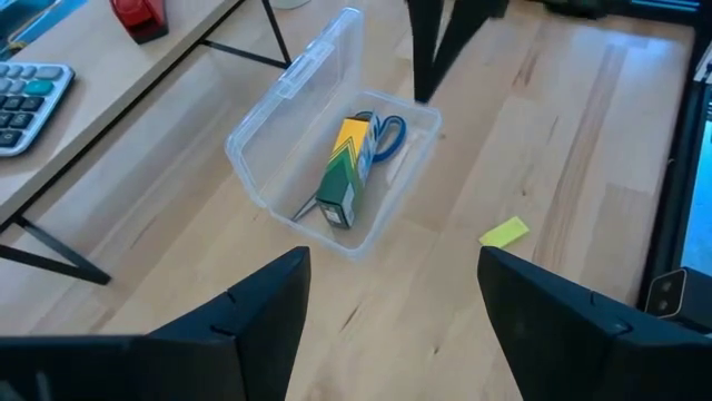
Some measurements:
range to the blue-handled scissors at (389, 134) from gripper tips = 38.9 centimeters
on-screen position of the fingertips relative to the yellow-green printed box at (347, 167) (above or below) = below
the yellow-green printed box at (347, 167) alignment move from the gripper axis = 2.3 centimeters to the left; 3.4 centimeters down
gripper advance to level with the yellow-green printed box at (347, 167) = 26.1 centimeters
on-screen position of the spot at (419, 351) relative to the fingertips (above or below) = below
